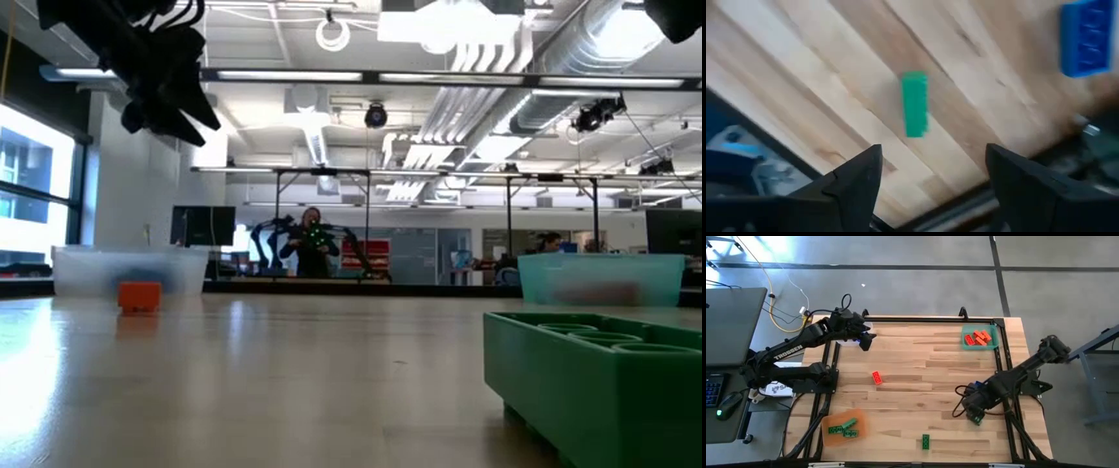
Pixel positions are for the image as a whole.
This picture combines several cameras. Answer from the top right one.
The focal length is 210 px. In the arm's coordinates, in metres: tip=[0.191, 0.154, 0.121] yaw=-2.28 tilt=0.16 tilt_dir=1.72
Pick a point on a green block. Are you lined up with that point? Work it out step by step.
Green block: pixel (914, 104)
Spot straight below the gripper: (939, 76)
Gap right in the picture ≈ -0.024 m
Gap up in the picture ≈ -0.020 m
Picture right, in the arm's axes = (cos(yaw), sin(yaw)) = (cos(-2.28), sin(-2.28)) = (-0.651, -0.759)
Picture up, in the arm's axes = (-sin(yaw), cos(yaw)) = (0.759, -0.651)
Move = gap right × picture right + gap up × picture up = -0.024 × (-0.651, -0.759) + (-0.020) × (0.759, -0.651) = (0.000, 0.031) m
Goal = tip + move = (0.191, 0.154) + (0.000, 0.031) = (0.191, 0.185) m
Length of the move = √(0.000² + 0.031²) = 0.031 m
Lined up (within 0.02 m)? 0.031 ≥ 0.02, so no
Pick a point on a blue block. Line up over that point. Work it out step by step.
Blue block: pixel (1086, 37)
Spot straight below the gripper: (939, 76)
Gap right in the picture ≈ 0.125 m
Gap up in the picture ≈ 0.044 m
Picture right, in the arm's axes = (cos(yaw), sin(yaw)) = (cos(-2.28), sin(-2.28)) = (-0.651, -0.759)
Picture up, in the arm's axes = (-sin(yaw), cos(yaw)) = (0.759, -0.651)
Move = gap right × picture right + gap up × picture up = 0.125 × (-0.651, -0.759) + 0.044 × (0.759, -0.651) = (-0.048, -0.124) m
Goal = tip + move = (0.191, 0.154) + (-0.048, -0.124) = (0.143, 0.030) m
Length of the move = √((-0.048)² + (-0.124)²) = 0.133 m
Lined up before moving (within 0.02 m)? 0.133 ≥ 0.02, so no
